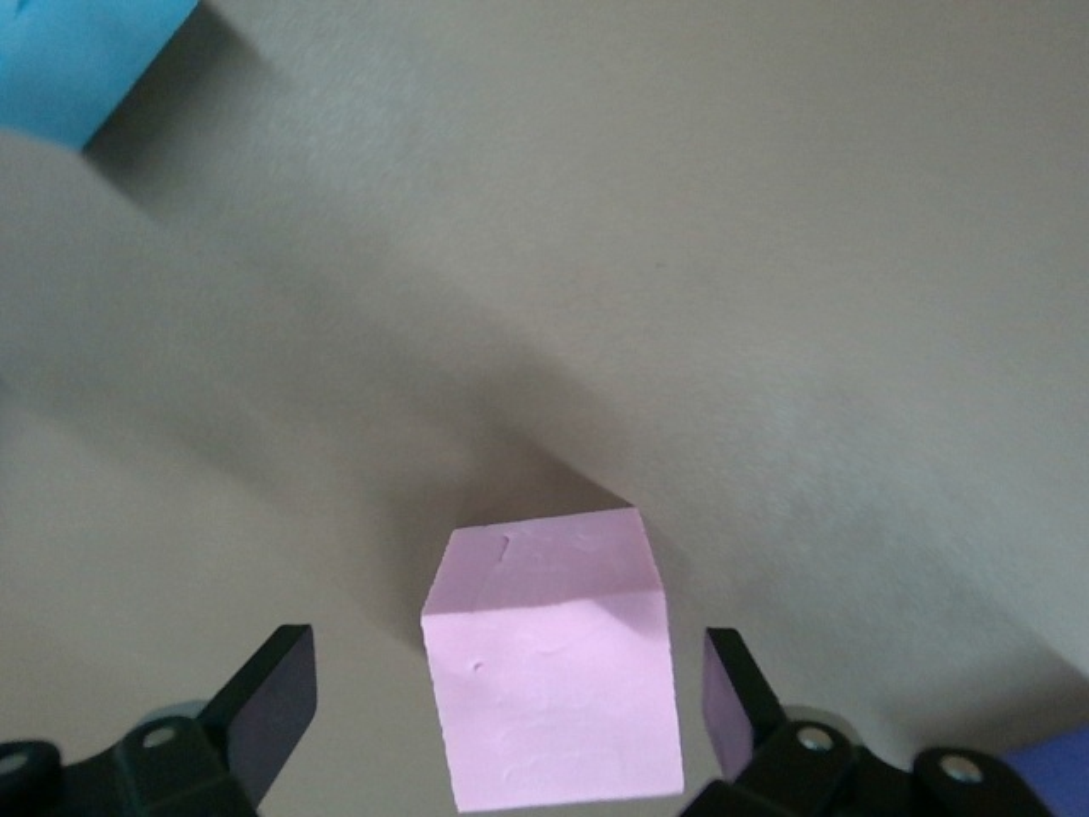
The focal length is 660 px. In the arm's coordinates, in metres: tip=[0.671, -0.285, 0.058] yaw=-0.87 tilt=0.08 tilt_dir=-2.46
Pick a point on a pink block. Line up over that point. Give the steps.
Pink block: pixel (548, 662)
Where the gripper would land: (509, 659)
Error right in the image ≈ 0.010 m
Error up in the image ≈ -0.001 m
Image right, in the arm's axes = (cos(yaw), sin(yaw)) = (cos(-0.87), sin(-0.87)) = (0.645, -0.764)
Image up, in the arm's axes = (-sin(yaw), cos(yaw)) = (0.764, 0.645)
Move = error right * image right + error up * image up = 0.010 * (0.645, -0.764) + (-0.001) * (0.764, 0.645) = (0.006, -0.008) m
Goal = tip + move = (0.671, -0.285) + (0.006, -0.008) = (0.677, -0.293) m
Distance to move = sqrt(0.006^2 + (-0.008)^2) = 0.010 m
Lined up already (within 0.02 m)? 0.010 < 0.02, so yes
